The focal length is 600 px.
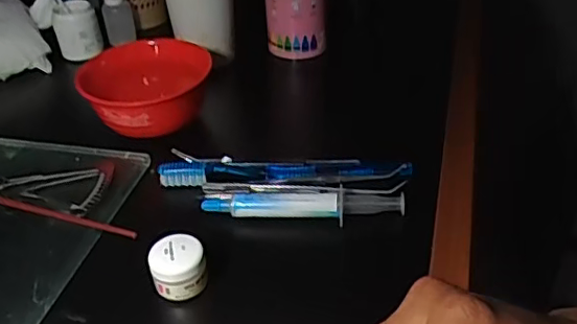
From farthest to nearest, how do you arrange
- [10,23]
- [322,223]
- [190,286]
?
[10,23] → [322,223] → [190,286]

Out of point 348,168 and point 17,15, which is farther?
point 17,15

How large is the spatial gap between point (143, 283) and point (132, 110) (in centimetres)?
15.0

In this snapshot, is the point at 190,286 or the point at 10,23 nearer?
the point at 190,286

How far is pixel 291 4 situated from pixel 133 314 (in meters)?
0.339

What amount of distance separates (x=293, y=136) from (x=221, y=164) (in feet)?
1.120

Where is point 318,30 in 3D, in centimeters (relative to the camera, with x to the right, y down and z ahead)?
(3.0, -13.2, 60.6)

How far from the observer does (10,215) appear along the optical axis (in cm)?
41.9

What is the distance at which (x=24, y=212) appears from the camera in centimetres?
41.9

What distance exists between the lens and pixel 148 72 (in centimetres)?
52.7

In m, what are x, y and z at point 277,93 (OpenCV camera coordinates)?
(-0.013, -0.081, 0.717)

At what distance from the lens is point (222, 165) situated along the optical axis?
45.3cm

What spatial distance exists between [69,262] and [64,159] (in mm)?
119

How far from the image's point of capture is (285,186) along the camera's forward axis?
435mm

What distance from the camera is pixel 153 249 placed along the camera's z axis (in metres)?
0.364

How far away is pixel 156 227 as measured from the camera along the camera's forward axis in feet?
1.451

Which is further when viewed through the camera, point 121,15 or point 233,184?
point 121,15

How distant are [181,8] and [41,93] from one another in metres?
0.175

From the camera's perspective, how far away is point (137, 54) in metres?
0.526

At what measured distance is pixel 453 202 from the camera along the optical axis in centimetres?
41.6

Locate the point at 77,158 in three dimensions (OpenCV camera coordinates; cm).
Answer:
(-16.6, -0.3, 47.5)

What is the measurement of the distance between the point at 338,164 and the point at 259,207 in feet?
0.250

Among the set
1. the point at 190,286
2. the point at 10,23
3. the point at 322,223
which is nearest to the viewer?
the point at 190,286
